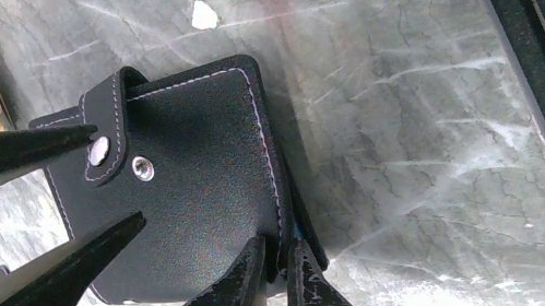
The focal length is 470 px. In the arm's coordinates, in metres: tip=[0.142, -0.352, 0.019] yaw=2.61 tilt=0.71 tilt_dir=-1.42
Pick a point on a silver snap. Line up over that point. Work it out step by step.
Silver snap: pixel (144, 171)
Going straight down, the gripper lands at: (299, 235)
Gap right in the image ≈ -0.050 m
Gap up in the image ≈ 0.019 m
Image right, in the arm's axes = (cos(yaw), sin(yaw)) = (cos(2.61), sin(2.61)) = (-0.862, 0.507)
Image up, in the arm's axes = (-sin(yaw), cos(yaw)) = (-0.507, -0.862)
Move = gap right × image right + gap up × image up = -0.050 × (-0.862, 0.507) + 0.019 × (-0.507, -0.862) = (0.033, -0.042) m
Goal = tip + move = (0.142, -0.352) + (0.033, -0.042) = (0.175, -0.394) m
Length of the move = √(0.033² + (-0.042)²) = 0.053 m
Already lined up (within 0.02 m)? 0.053 ≥ 0.02, so no
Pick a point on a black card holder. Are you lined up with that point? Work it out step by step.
Black card holder: pixel (182, 162)
Going straight down, the gripper lands at: (299, 235)
Gap right in the image ≈ -0.034 m
Gap up in the image ≈ 0.024 m
Image right, in the arm's axes = (cos(yaw), sin(yaw)) = (cos(2.61), sin(2.61)) = (-0.862, 0.507)
Image up, in the arm's axes = (-sin(yaw), cos(yaw)) = (-0.507, -0.862)
Move = gap right × image right + gap up × image up = -0.034 × (-0.862, 0.507) + 0.024 × (-0.507, -0.862) = (0.017, -0.038) m
Goal = tip + move = (0.142, -0.352) + (0.017, -0.038) = (0.159, -0.390) m
Length of the move = √(0.017² + (-0.038)²) = 0.042 m
Lined up (within 0.02 m)? 0.042 ≥ 0.02, so no
